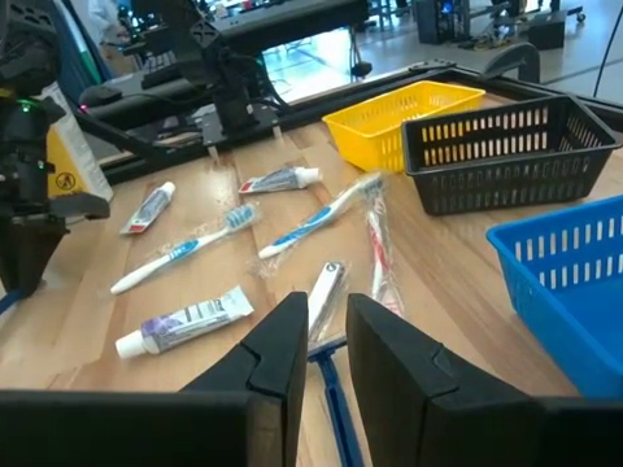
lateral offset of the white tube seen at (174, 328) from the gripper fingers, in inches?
That's 3.8 inches left.

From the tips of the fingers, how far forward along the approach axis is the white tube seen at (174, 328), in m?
0.166 metres or so.

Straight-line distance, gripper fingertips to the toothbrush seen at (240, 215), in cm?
The gap is 33.0 centimetres.

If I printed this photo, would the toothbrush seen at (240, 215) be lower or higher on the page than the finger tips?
In the photo, the toothbrush seen at (240, 215) appears higher than the finger tips.

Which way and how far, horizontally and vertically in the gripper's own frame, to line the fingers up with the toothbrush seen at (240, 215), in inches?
The gripper should go 2.6 inches left and 3.0 inches down.

